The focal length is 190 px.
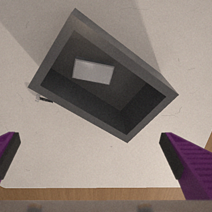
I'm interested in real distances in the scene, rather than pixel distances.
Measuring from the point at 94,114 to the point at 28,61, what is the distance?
0.092 m

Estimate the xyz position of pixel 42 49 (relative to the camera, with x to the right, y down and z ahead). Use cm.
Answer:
(-6.5, -5.8, 19.0)

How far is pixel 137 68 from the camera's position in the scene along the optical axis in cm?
15.8

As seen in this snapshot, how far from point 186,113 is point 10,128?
0.748ft

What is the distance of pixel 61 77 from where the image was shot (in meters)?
0.197

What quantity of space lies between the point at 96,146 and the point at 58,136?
55 mm

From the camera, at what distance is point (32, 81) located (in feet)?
0.513

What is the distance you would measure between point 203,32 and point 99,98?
125 millimetres

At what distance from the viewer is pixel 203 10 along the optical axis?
18.4cm

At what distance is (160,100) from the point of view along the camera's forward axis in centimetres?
17.9

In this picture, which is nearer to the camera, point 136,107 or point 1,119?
point 136,107

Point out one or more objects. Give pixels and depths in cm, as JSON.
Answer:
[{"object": "bolt", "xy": [42, 99], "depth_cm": 21.3}, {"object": "tray", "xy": [98, 100], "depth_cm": 21.4}, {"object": "block", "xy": [93, 70], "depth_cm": 19.1}]

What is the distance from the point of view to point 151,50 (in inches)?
7.88

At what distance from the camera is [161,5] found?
17.8 centimetres

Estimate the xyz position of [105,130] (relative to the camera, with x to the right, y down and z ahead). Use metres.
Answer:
(0.000, 0.024, 0.190)

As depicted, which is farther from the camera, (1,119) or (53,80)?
(1,119)

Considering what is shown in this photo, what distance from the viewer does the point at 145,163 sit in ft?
0.958
